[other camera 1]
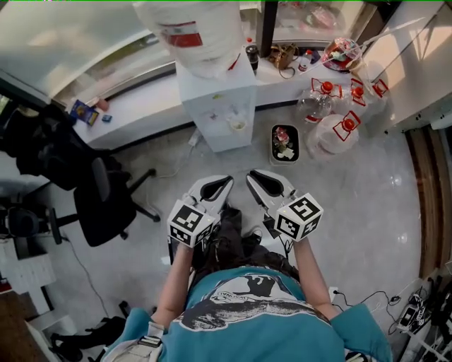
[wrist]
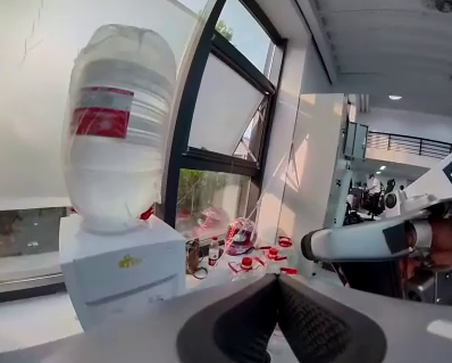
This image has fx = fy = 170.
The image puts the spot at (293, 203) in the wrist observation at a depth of 141 cm.
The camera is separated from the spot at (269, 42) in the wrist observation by 157 cm.
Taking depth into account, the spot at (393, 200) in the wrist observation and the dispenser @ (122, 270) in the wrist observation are 49 cm apart.
